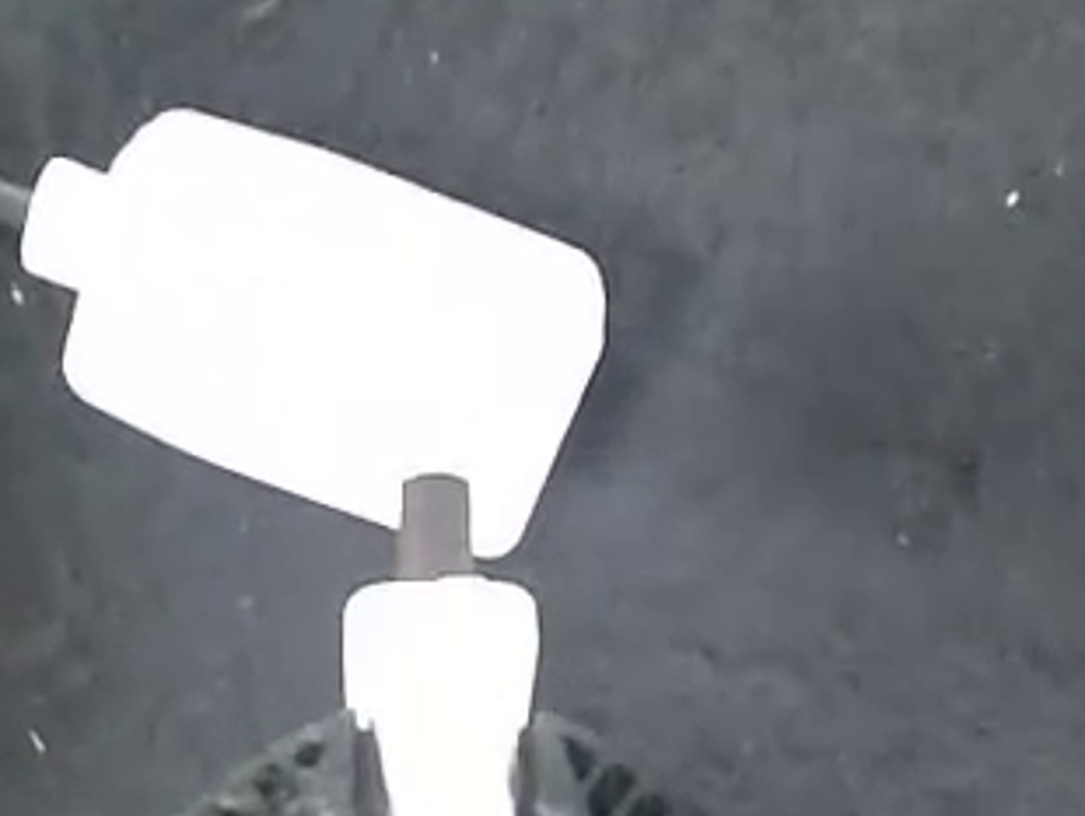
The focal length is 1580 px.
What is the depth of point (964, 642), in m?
0.185
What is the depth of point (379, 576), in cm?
18.5
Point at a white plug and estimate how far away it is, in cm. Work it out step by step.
Pixel: (295, 313)
Opposite edges: (29, 217), (569, 420)
Size in the image = sqrt((569 - 29)**2 + (420 - 217)**2) = 577 px
True size ~ 5.6 cm
Distance = focal length * true size / size in the image = 1580 * 5.6 / 577 = 15.3 cm
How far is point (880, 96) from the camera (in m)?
0.155
